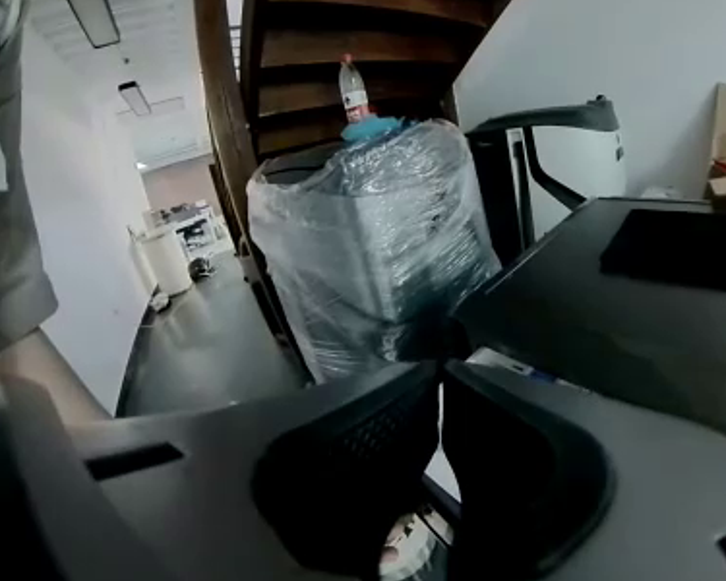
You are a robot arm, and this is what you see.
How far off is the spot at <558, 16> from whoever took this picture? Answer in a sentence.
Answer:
In this image, the depth of the spot at <558, 16> is roughly 77.0 cm.
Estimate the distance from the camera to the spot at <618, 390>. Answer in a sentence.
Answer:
Relative to the camera, the spot at <618, 390> sits at a depth of 17.9 cm.
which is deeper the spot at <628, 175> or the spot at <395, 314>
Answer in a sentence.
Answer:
When the spot at <628, 175> and the spot at <395, 314> are compared by camera distance, the farther is the spot at <628, 175>.
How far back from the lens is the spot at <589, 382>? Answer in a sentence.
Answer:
The distance from the camera to the spot at <589, 382> is 20.0 cm.
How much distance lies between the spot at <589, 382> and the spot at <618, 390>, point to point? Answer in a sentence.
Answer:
In the real scene, the spot at <589, 382> and the spot at <618, 390> are separated by 2.5 cm, point to point.
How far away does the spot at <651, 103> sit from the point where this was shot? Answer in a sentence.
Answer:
In camera coordinates, the spot at <651, 103> has a depth of 68.8 cm.
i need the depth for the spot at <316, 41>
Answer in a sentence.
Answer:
The distance between the lens and the spot at <316, 41> is 98.0 cm.
